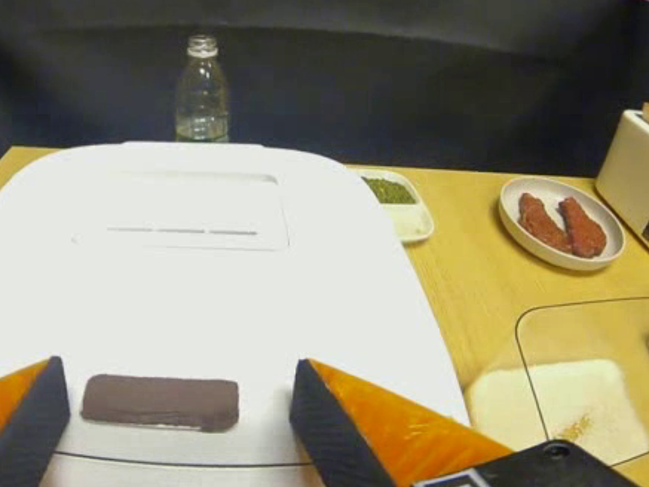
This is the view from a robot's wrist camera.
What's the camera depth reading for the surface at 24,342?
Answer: Approximately 6.0 inches.
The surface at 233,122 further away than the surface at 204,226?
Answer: Yes.
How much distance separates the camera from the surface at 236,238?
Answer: Approximately 9.0 inches.
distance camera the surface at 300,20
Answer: Approximately 23.6 inches.
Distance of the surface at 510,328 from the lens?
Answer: Approximately 17.4 inches.
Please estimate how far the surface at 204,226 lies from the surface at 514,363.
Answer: Approximately 12.3 inches.
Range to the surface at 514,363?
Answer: Approximately 15.4 inches.
